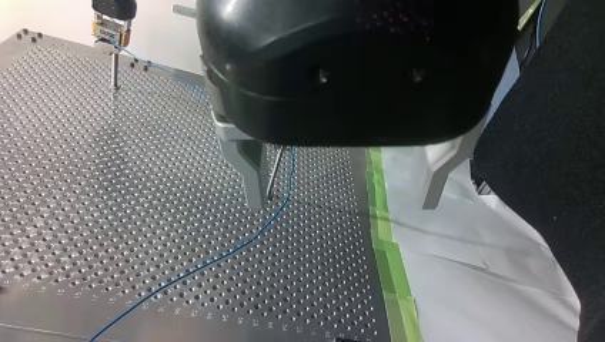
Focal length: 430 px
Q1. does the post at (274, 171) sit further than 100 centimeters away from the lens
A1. no

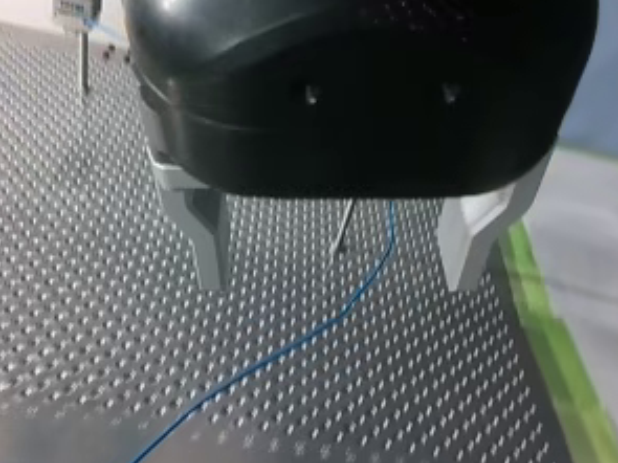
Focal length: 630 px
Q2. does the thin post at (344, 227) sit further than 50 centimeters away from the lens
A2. yes

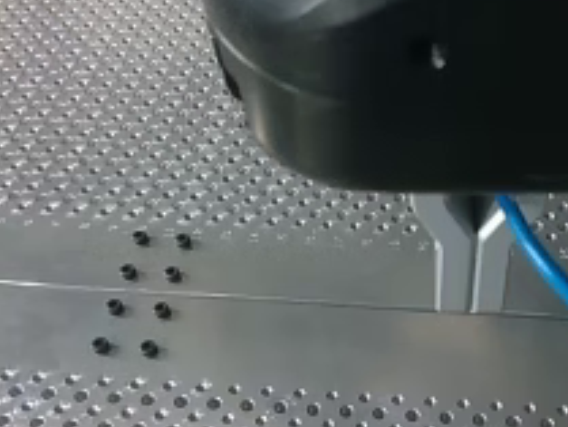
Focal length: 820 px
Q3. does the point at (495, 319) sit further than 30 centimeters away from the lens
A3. yes

